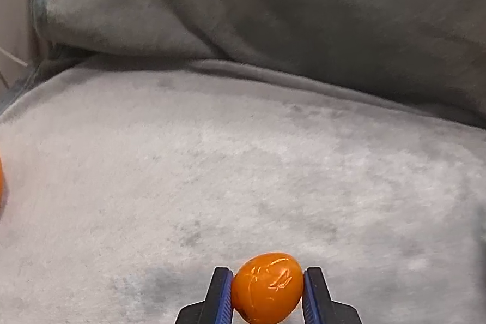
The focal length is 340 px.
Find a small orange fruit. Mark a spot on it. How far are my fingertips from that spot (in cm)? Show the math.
Where the fingertips would meet: at (267, 278), depth ≈ 13.1 cm
Small orange fruit: at (267, 285), depth ≈ 11.0 cm
Ahead = object depth - fingertip depth = 11.0 - 13.1 = -2.1 cm
Right of the fingertips ≈ 0.0 cm
Down from the fingertips ≈ -0.3 cm
Straight-line distance = sqrt(ahead^2 + right^2 + down^2) = sqrt((-2.1)^2 + 0.0^2 + (-0.3)^2) = 2.1 cm
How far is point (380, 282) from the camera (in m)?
0.17
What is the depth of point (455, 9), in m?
0.23
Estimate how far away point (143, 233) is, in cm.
16.8
